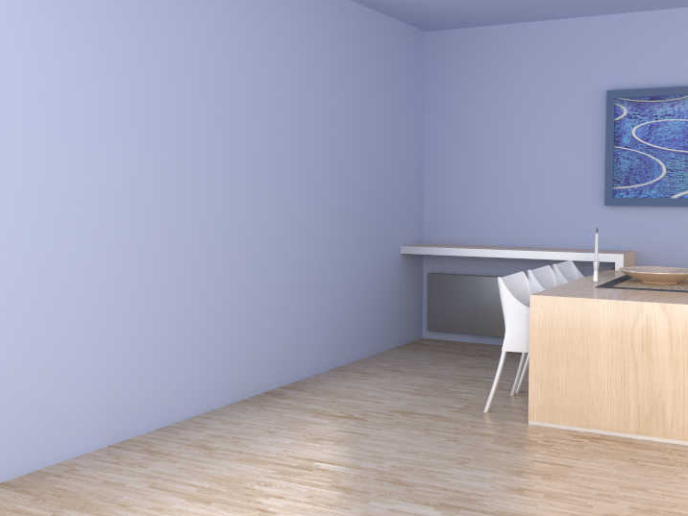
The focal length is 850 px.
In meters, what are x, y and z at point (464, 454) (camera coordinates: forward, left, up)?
(4.17, -0.59, -0.96)

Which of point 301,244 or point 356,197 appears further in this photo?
point 356,197

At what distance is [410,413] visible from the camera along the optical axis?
4.94m

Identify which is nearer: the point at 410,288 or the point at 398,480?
the point at 398,480

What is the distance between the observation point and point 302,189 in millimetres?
5768

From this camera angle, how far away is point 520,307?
191 inches

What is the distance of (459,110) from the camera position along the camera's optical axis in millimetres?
7276

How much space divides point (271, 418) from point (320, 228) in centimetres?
162

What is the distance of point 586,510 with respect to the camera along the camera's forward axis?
11.2 ft

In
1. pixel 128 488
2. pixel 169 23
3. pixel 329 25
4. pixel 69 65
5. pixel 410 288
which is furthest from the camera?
pixel 410 288

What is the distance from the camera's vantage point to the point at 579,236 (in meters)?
6.83

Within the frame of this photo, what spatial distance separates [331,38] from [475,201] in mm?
2041

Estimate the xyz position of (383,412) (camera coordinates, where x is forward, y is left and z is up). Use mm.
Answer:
(4961, -232, -896)

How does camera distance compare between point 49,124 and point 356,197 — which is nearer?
point 49,124

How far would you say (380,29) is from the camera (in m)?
6.66

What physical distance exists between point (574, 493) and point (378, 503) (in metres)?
0.84

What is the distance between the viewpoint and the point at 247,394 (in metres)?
5.32

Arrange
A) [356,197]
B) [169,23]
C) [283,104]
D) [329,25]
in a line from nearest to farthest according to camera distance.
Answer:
[169,23] → [283,104] → [329,25] → [356,197]

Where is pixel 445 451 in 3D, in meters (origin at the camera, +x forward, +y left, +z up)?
(4.22, -0.50, -0.95)

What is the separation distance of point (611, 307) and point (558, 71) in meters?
2.99

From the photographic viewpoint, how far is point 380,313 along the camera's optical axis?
6842 mm

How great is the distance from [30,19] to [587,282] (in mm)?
3514

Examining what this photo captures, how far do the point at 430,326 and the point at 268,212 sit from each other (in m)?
2.53
